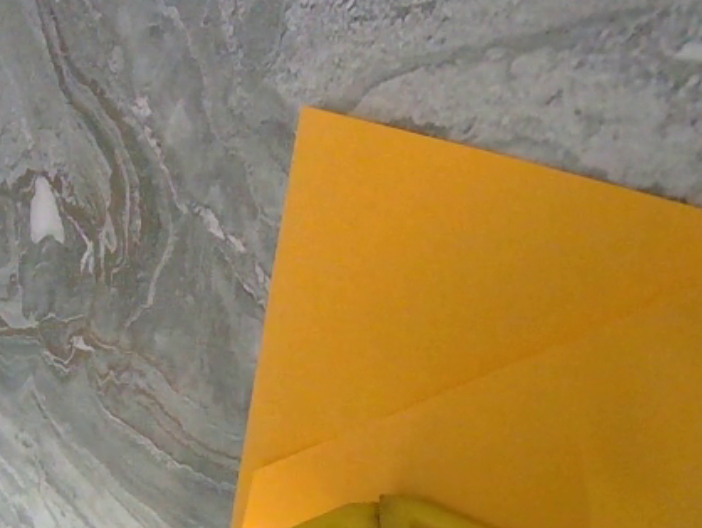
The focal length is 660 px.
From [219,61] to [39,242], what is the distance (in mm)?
92

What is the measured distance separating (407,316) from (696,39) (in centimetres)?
4.7

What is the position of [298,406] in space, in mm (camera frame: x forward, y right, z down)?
(106, -8, 23)

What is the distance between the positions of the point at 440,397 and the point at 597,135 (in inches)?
1.48

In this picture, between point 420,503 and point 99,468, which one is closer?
point 420,503

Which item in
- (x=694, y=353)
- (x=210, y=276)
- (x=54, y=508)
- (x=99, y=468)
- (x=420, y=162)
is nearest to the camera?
(x=694, y=353)

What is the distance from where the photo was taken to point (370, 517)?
83mm

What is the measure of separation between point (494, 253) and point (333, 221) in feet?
0.091

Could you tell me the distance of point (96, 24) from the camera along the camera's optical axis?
0.492ft

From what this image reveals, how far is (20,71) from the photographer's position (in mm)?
181

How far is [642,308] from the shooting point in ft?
0.218

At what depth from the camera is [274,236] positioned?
0.111 m

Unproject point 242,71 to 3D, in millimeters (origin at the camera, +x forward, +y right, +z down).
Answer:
(114, -18, -33)

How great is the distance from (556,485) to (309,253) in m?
0.049

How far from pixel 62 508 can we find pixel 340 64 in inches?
5.93

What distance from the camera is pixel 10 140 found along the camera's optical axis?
19.0 centimetres

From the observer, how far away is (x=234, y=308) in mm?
120

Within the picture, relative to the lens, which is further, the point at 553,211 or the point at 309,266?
the point at 309,266

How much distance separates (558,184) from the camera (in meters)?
0.073

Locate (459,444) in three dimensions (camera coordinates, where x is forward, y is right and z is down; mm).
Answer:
(83, 14, 23)

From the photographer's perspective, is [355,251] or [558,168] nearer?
[558,168]

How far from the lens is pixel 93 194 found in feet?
0.512

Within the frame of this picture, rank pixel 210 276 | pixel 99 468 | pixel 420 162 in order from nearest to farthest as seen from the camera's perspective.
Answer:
1. pixel 420 162
2. pixel 210 276
3. pixel 99 468
